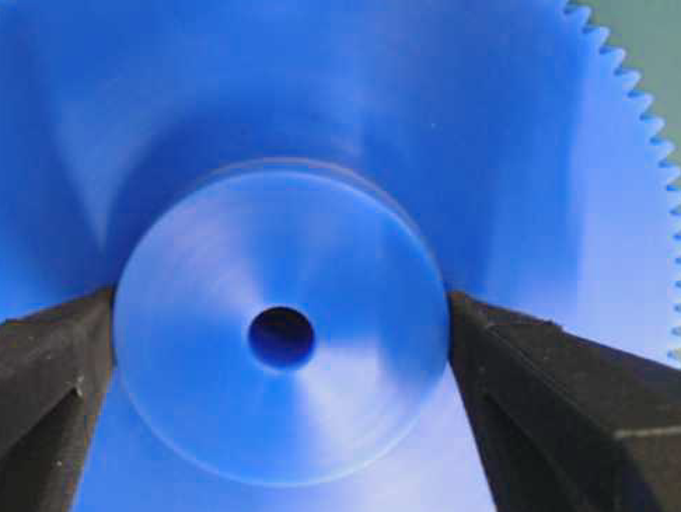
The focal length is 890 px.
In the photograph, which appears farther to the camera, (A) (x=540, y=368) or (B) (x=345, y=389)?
(B) (x=345, y=389)

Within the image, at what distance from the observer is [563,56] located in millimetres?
161

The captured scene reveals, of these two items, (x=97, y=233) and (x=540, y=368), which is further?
(x=97, y=233)

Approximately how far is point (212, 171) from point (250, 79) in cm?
1.8

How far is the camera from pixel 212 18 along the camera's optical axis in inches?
6.12

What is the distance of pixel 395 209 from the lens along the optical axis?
16.1 cm

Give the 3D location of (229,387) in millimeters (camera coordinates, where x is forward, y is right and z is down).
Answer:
(164, -21, 24)

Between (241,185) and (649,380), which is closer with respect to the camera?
(649,380)

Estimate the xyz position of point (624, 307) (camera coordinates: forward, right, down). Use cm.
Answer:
(17.6, 5.6, 1.0)

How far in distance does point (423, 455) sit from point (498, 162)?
0.205 feet

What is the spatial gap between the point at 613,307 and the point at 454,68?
5.7 centimetres

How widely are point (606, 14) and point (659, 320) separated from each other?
0.060 metres

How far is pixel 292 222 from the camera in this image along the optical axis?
15.5 centimetres

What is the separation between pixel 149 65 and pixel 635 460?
107mm

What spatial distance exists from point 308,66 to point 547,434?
79 mm

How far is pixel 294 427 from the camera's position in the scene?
0.547ft

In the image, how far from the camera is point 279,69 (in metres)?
0.159

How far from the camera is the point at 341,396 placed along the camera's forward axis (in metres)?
0.165

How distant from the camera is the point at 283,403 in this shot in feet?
0.542

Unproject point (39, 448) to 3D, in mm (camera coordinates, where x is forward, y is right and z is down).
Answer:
(135, -46, 30)

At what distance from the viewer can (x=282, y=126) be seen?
16.2 cm
